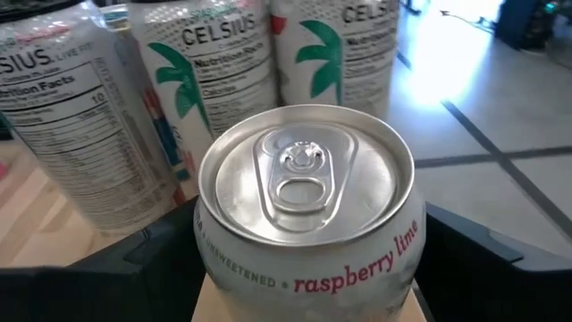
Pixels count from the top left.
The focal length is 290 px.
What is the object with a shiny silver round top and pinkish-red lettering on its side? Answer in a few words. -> A beverage can
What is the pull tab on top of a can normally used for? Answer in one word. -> Opening
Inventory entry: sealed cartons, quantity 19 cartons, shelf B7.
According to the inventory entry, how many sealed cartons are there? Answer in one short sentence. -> There are 19 sealed cartons.
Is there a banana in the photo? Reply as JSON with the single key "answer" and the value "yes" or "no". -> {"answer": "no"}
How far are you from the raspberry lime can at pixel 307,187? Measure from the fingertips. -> Approx. 3.8 cm.
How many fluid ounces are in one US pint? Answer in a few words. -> 16 fluid ounces
